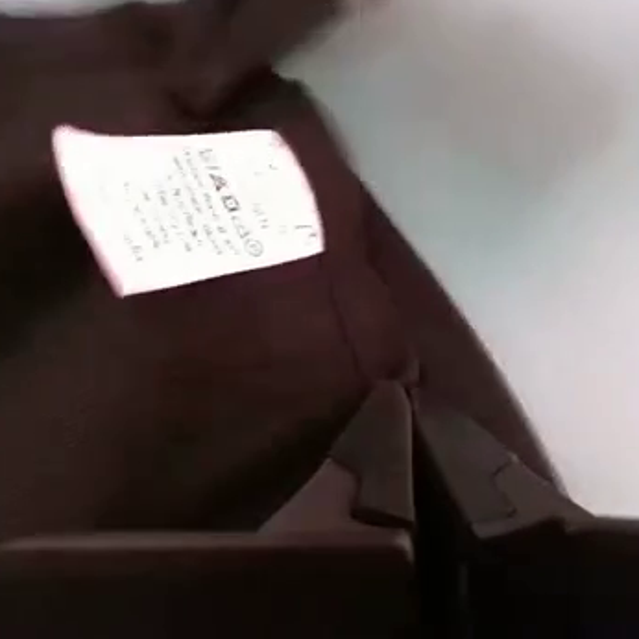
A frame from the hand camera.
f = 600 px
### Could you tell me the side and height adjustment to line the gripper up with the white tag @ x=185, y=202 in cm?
4.8 to the left and 2.9 up

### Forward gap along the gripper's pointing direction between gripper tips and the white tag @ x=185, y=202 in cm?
5.2

